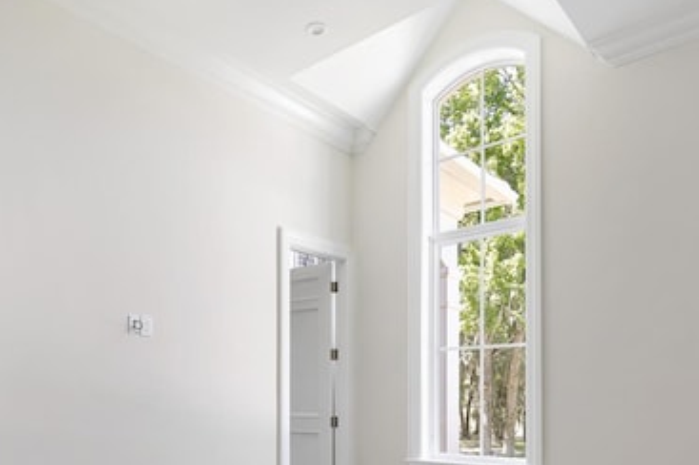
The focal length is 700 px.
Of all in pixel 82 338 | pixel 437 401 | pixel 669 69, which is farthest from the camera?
pixel 437 401

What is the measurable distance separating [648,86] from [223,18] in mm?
2628

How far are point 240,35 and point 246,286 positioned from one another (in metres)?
1.63

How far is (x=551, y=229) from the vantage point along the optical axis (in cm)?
483

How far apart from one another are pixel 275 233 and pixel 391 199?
1.10 meters

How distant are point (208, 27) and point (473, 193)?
7.48ft

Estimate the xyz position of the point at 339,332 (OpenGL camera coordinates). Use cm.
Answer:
(-8, -82, -568)

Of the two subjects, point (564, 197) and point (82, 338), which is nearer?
point (82, 338)

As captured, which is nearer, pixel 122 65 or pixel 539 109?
pixel 122 65

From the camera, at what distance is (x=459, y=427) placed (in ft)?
17.1

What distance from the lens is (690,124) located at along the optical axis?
437 cm

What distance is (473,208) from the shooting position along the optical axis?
5335mm

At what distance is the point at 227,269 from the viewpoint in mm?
4644

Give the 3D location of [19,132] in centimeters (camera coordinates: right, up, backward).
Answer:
(-169, 51, -350)

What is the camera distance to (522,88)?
5.28 meters

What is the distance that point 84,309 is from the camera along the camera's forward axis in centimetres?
369

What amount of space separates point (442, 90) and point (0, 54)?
331 cm

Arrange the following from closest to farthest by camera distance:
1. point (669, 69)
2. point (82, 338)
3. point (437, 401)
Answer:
point (82, 338) → point (669, 69) → point (437, 401)

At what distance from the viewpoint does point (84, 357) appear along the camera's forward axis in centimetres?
365

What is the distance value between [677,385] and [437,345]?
172 centimetres

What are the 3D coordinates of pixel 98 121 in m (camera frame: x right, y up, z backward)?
(-1.43, 0.63, -3.92)

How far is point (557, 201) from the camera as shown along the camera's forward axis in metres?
4.83

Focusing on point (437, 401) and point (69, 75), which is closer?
point (69, 75)
